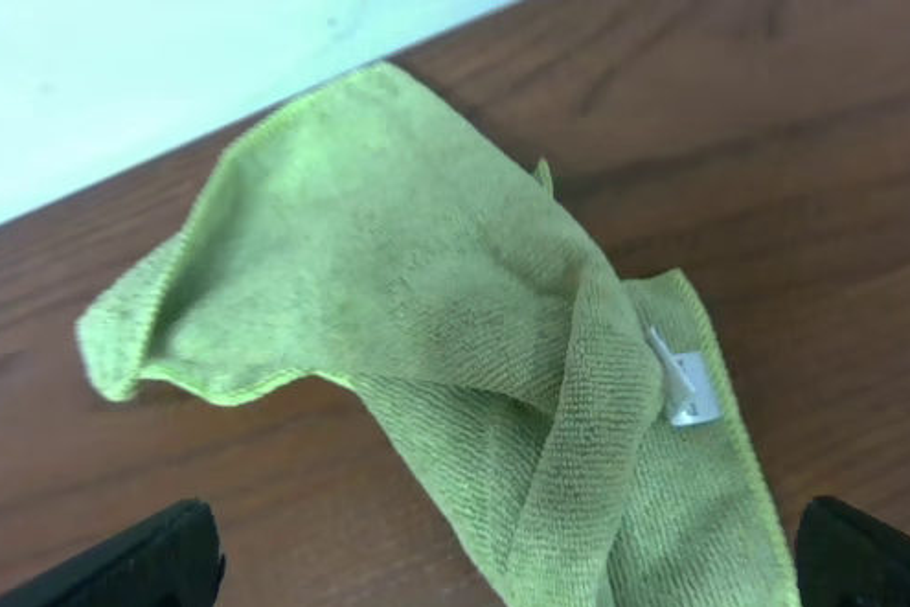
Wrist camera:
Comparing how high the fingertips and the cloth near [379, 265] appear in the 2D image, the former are lower.
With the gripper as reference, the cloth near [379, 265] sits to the left.
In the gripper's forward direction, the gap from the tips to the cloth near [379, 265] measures 9.7 cm.
